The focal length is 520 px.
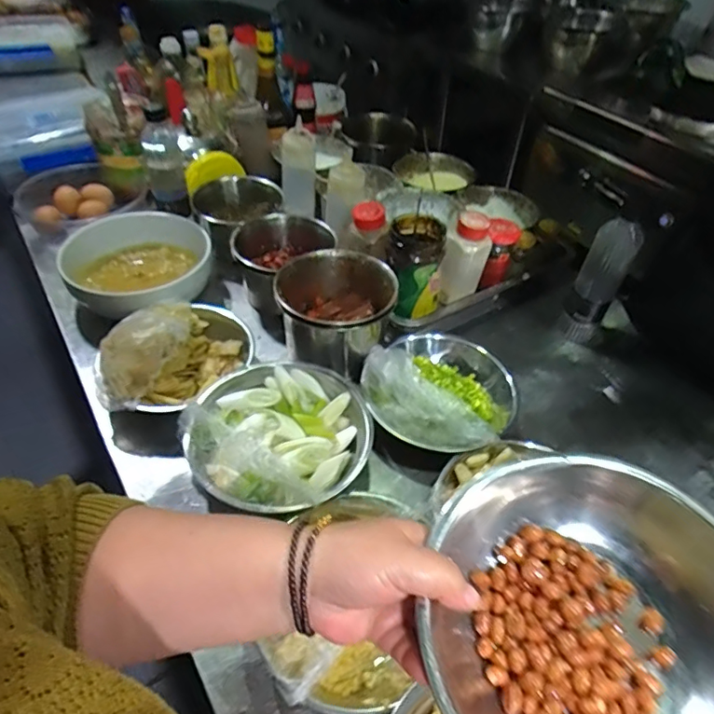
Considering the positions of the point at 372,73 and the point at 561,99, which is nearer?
the point at 561,99

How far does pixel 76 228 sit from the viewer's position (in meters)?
0.860

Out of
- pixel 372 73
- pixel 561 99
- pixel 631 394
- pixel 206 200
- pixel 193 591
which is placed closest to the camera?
pixel 193 591

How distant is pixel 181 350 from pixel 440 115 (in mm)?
1953

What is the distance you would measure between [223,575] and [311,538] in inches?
2.06

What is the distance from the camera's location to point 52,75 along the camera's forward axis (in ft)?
5.202

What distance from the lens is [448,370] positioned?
699 mm

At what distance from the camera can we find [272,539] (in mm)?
293

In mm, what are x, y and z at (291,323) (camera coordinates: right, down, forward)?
(-86, -43, 682)

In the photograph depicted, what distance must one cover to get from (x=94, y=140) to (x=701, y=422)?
44.69 inches

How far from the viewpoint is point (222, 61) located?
1022mm

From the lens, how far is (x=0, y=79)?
1549mm

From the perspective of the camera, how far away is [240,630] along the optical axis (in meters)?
0.294

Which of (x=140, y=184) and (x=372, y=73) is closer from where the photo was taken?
(x=140, y=184)

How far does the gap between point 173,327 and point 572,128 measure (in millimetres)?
1624

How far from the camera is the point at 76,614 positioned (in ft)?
0.920

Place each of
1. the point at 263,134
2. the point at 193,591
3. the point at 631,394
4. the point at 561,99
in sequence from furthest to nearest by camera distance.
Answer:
the point at 561,99 > the point at 263,134 > the point at 631,394 > the point at 193,591

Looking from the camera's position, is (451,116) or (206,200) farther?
(451,116)

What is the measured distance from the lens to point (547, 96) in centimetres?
170.4

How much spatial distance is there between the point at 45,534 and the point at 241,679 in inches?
10.24

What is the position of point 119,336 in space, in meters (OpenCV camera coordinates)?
(-0.286, -0.025, 0.626)

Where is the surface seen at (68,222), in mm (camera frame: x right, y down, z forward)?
(-492, -230, 886)

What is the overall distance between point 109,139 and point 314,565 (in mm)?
955
